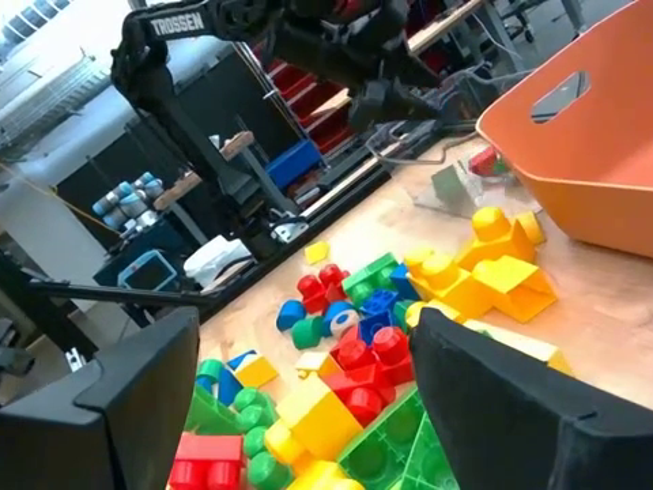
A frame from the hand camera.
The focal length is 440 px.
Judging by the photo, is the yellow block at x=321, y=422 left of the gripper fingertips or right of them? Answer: right
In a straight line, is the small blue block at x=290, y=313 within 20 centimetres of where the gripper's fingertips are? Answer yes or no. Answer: no
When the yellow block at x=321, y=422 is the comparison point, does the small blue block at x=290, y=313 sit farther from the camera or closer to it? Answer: farther
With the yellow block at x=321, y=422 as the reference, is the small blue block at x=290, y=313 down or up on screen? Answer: up
